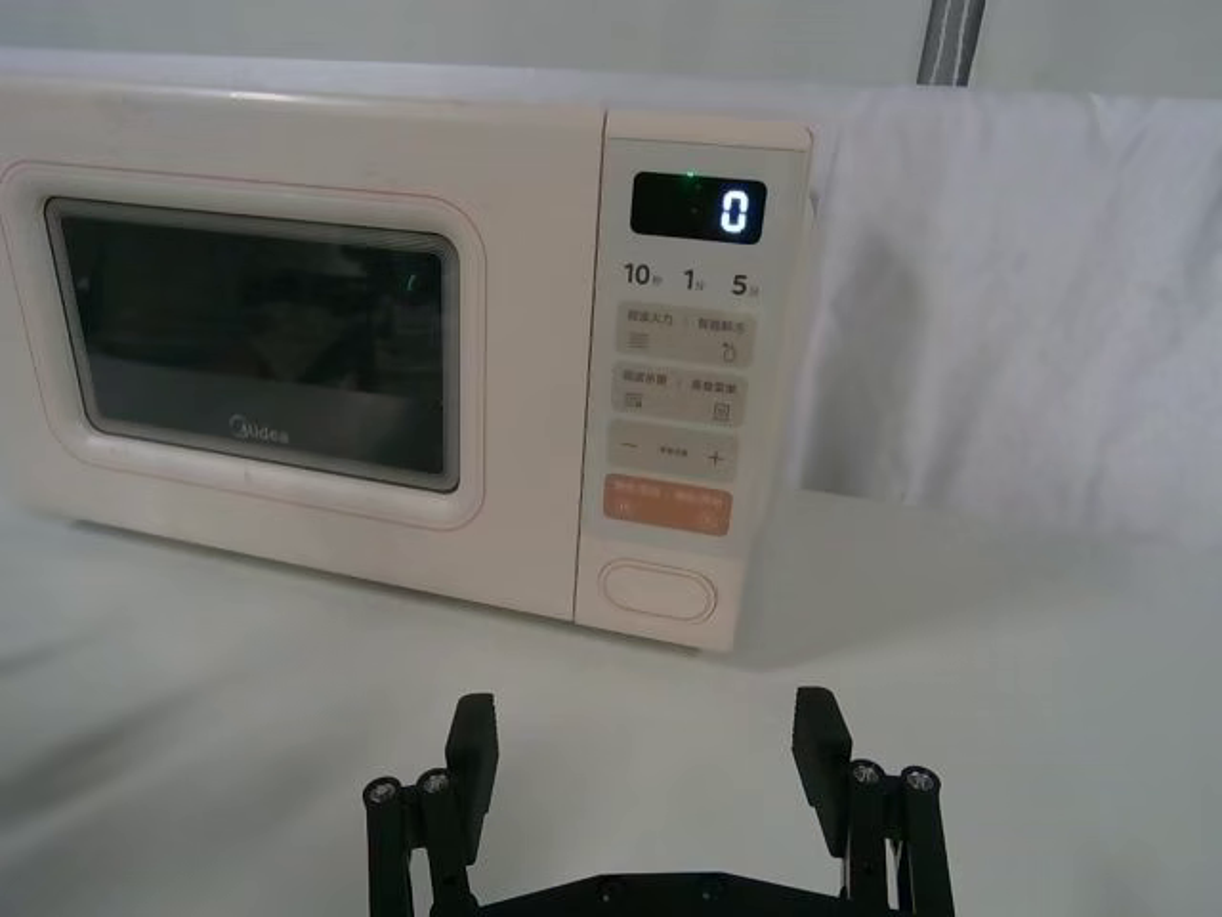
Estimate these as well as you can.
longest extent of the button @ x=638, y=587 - 0.056m.
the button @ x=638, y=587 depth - 0.364m.
